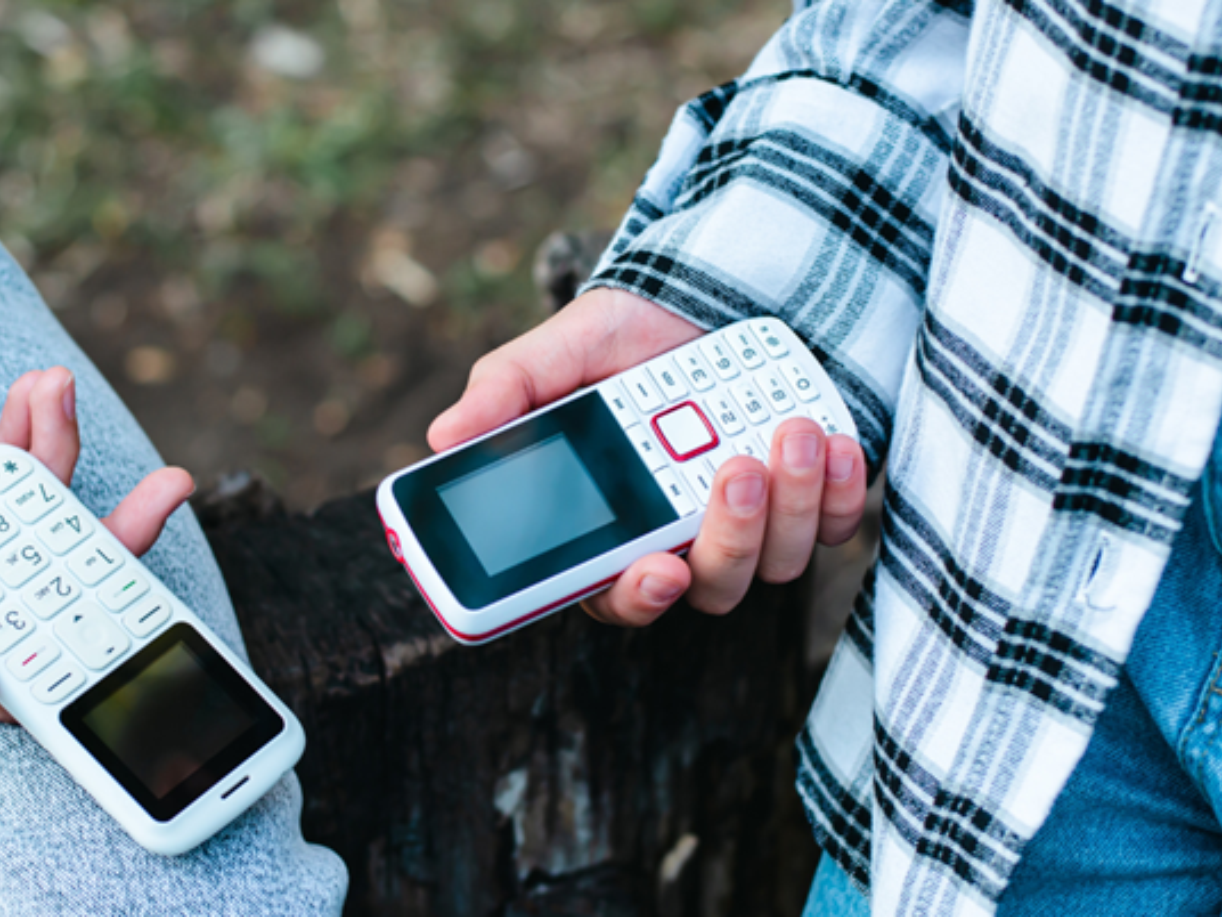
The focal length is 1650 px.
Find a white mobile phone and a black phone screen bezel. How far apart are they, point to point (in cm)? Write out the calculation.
White mobile phone: at (596, 477), depth ≈ 37.4 cm
Black phone screen bezel: at (507, 443), depth ≈ 37.5 cm
Offset in the image plane ≈ 2.2 cm
Depth offset = 37.5 - 37.4 = 0.1 cm
Distance = √(offset in the image plane² + depth offset²) = √(2.2² + 0.1²) = 2.2 cm
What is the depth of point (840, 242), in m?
0.368
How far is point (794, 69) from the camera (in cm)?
37.5
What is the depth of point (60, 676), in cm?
34.7
